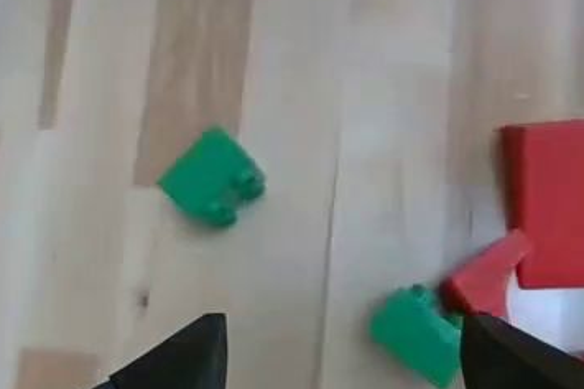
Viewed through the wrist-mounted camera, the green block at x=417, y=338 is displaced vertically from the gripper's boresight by 3.5 centimeters down.
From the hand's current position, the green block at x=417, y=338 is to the right.
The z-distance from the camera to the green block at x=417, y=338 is 17.6 centimeters.
